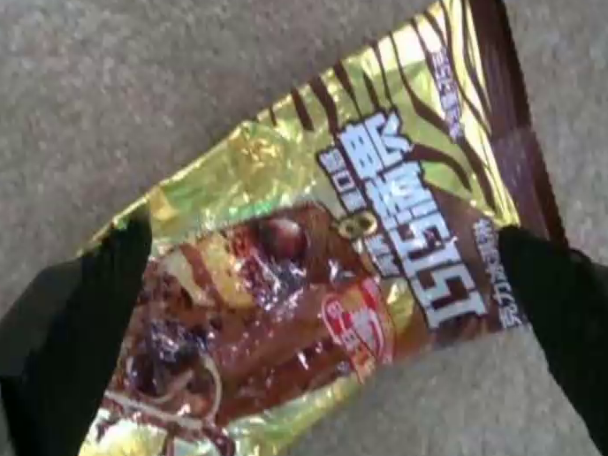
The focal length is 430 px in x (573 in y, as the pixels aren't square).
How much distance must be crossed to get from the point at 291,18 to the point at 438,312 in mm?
84

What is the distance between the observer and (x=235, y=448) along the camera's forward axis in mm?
131

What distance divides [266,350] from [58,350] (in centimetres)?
6.6

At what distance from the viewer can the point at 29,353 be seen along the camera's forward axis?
0.229 ft

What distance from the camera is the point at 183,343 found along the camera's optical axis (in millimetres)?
130

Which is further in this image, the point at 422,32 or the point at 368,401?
the point at 368,401

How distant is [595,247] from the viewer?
0.16 meters

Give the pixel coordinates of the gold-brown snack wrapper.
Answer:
[311,289]

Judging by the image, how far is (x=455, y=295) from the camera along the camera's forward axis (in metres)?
0.13

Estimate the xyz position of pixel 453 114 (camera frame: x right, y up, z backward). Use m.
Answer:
(0.044, 0.025, -0.127)

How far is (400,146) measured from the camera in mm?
129

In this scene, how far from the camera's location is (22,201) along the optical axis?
5.09 inches

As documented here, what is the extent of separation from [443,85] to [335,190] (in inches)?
1.51

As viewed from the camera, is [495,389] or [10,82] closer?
[10,82]

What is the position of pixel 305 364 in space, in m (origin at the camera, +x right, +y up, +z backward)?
(0.000, -0.032, -0.134)

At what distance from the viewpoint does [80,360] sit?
84 millimetres

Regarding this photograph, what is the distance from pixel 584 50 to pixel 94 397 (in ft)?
0.57
